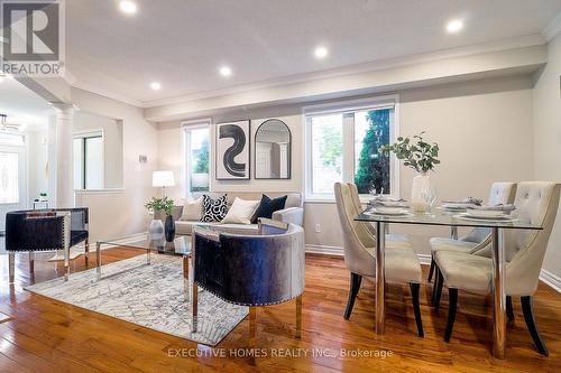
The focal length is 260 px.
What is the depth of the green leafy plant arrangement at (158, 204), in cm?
288.3
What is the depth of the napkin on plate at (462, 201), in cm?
226.2
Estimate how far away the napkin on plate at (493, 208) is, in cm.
163.2
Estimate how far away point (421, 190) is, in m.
2.264
